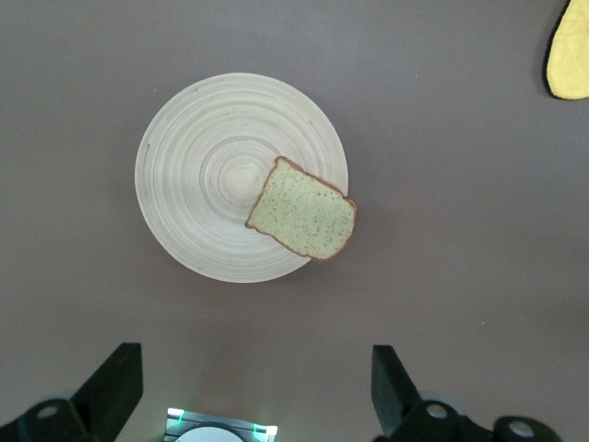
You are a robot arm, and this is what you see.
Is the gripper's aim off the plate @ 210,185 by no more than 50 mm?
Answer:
No
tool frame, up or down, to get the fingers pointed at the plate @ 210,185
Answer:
Up.
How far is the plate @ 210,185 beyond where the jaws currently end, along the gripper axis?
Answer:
42.0 cm.
